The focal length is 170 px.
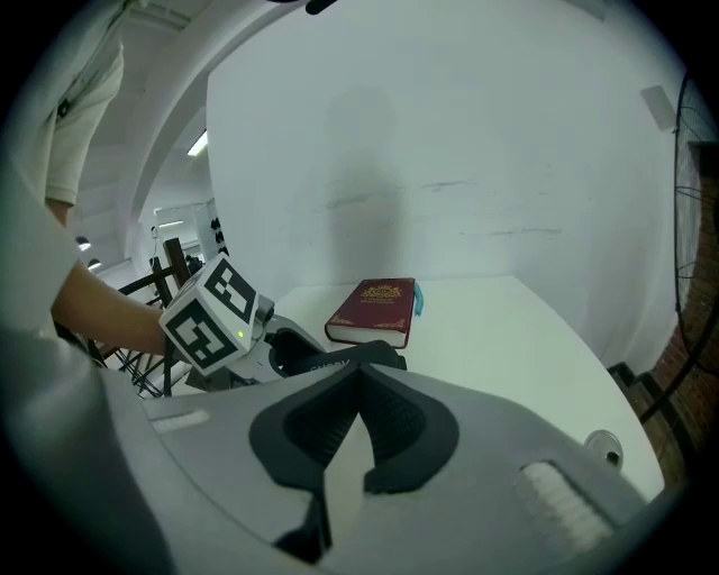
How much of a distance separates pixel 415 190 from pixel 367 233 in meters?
0.188

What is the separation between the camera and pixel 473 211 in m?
0.403

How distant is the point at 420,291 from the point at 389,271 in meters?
0.141

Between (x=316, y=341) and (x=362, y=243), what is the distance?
14.51 inches

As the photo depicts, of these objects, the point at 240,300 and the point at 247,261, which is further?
the point at 247,261

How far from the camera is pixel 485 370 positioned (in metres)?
0.199

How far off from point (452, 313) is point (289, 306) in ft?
1.555

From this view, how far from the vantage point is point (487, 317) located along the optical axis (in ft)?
0.983

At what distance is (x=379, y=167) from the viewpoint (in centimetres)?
43.1

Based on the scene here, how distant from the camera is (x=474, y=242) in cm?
43.2

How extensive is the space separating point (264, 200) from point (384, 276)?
0.548 metres

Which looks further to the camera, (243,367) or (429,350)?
(429,350)

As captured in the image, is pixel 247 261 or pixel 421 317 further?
pixel 247 261

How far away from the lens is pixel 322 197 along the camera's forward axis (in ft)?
1.674

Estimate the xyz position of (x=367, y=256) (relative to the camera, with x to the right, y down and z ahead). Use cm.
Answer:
(2.3, -8.9, 54.7)

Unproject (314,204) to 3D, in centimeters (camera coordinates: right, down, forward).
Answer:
(-15.8, -26.5, 52.9)

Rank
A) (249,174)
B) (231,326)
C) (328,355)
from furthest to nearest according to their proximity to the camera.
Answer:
(249,174)
(328,355)
(231,326)

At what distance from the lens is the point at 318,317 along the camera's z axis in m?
0.443

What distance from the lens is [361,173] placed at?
0.451 m

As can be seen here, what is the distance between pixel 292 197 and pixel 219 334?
22.39 inches

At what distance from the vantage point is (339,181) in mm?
477

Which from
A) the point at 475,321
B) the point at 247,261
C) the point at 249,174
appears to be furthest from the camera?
the point at 247,261

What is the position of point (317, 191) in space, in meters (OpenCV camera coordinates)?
(-0.143, -0.304, 0.508)
